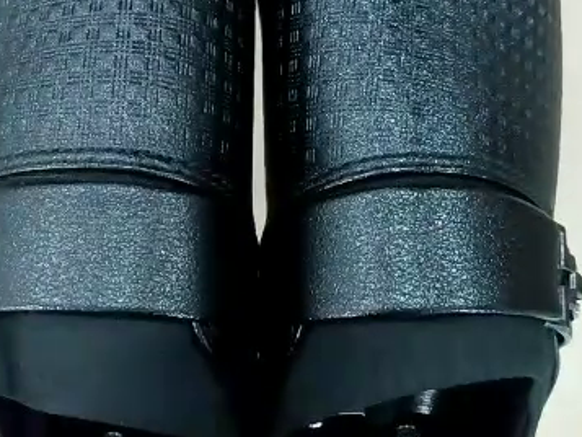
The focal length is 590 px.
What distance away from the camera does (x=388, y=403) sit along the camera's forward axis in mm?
106

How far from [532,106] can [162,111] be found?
74mm

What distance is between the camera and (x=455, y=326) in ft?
0.331

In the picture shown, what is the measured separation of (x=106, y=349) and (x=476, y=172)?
7.3cm

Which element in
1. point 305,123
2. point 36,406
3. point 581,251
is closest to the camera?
point 36,406

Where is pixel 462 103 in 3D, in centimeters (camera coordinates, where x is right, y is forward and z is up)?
(3.2, 10.7, 2.1)

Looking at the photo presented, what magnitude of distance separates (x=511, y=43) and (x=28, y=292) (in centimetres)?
10.2

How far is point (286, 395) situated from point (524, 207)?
0.189 feet

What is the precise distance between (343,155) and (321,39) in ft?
0.076

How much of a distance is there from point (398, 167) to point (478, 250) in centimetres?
2.1

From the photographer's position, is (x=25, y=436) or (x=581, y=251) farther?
(x=581, y=251)

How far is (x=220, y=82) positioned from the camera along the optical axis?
0.360ft

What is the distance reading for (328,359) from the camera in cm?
10.2

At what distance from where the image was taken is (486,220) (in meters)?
0.105

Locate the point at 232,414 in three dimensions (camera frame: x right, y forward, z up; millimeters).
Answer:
(-10, 101, -35)

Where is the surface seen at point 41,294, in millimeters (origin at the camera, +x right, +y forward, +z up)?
(-41, 91, -13)

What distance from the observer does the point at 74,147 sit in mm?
97

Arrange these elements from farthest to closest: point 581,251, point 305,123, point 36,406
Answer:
point 581,251
point 305,123
point 36,406

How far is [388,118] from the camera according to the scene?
10.6cm

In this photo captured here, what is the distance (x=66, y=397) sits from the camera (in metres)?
0.089

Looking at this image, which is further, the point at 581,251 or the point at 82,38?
the point at 581,251

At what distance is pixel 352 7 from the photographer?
0.108m
